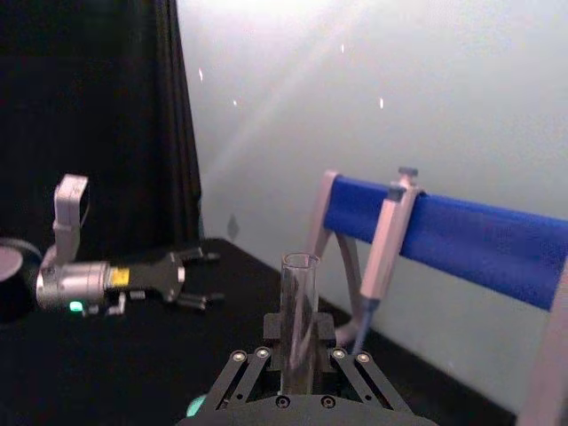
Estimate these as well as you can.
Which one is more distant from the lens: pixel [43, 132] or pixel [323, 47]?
pixel [43, 132]

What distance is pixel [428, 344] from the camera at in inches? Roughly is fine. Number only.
20

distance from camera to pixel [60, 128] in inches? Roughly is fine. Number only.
35

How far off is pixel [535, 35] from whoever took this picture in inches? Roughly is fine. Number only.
13

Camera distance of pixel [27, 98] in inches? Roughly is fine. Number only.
33

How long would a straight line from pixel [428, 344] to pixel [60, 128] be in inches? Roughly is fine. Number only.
38

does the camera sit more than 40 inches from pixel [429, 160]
no

